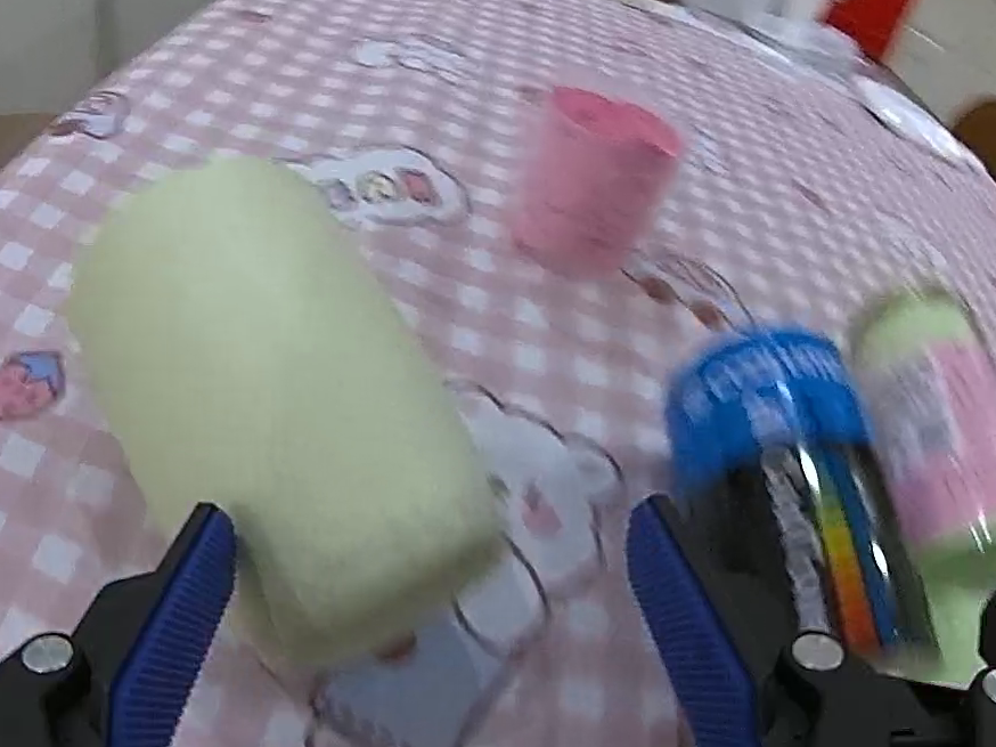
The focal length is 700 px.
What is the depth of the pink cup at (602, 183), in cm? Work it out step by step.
Physical span ≈ 6.0 cm
Edges: (522, 146), (657, 209)
Span in the image = sqrt((657 - 522)^2 + (209 - 146)^2) = 149 px
Depth = focal length * physical span / span in the image = 700 * 6.0 / 149 = 28.2 cm
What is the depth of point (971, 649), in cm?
13.8
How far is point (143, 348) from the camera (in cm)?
14.1
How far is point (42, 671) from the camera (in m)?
0.069
